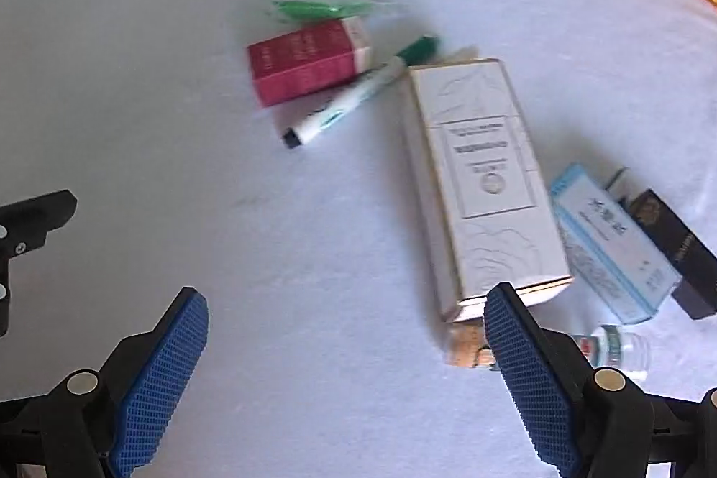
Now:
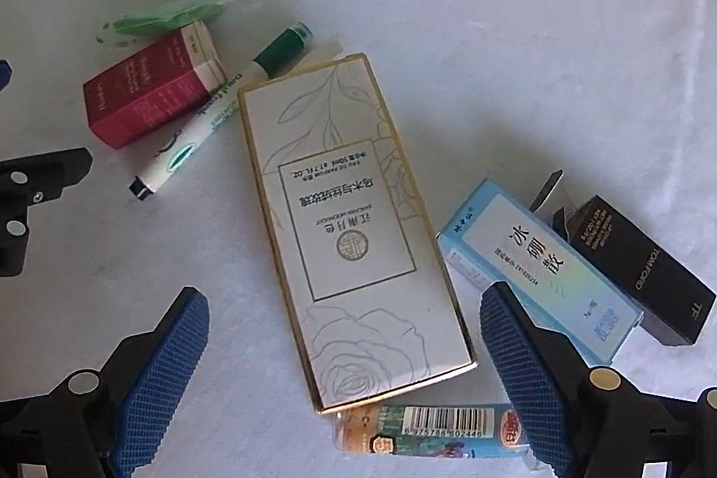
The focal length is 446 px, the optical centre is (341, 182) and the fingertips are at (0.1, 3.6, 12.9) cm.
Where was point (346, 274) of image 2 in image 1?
[488, 202]
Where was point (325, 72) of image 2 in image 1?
[471, 66]
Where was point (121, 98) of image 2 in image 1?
[286, 62]
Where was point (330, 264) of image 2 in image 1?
[477, 194]
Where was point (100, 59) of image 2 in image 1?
[263, 29]
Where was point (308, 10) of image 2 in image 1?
[437, 25]
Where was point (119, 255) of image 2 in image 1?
[262, 192]
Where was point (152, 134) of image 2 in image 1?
[305, 97]
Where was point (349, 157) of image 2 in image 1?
[490, 125]
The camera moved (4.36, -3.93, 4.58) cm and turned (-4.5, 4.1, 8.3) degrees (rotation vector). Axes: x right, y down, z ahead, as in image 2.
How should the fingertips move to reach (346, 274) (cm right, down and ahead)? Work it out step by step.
In image 1: (488, 202)
Lens distortion: small
Corrected for the turn = (488, 202) rotated by (4.5, -4.1, -8.3) degrees = (452, 148)
Shift in y = 148 - 274 = -126 px
Pixels from centre = 148 - 182 = -34 px
Depth = (focal length * move down - pixels from centre * move ahead) / shift = (446 * (-3.93) - (-34) * 4.58) / (-126) = (-1752.78 - (-155.72)) / (-126) = -1597.06 / (-126) = 12.7 cm
Right of the camera = (x - centre x) * depth / focal length = (346 - 341) * 12.7 / 446 = 0.1 cm
Down from the camera = (y - centre y) * depth / focal length = (274 - 182) * 12.7 / 446 = 2.6 cm
Offset = (right, down, depth) - fingertips = (0.1, 2.6, 12.7) - (0.1, 3.6, 12.9) = (0.0, -1.0, -0.2) cm
Is that point where the fingertips would close? maybe
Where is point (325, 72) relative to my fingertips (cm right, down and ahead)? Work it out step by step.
In image 1: (471, 66)
Lens distortion: too large to triangulate
Estimated depth ≈ 15.2 cm
Right of the camera = (x - centre x) * depth / focal length = (325 - 341) * 15.2 / 446 = -0.5 cm
Down from the camera = (y - centre y) * depth / focal length = (72 - 182) * 15.2 / 446 = -3.7 cm
Offset = (right, down, depth) - fingertips = (-0.5, -3.7, 15.2) - (0.1, 3.6, 12.9) = (-0.6, -7.3, 2.3) cm
Is that point where the fingertips would close? no
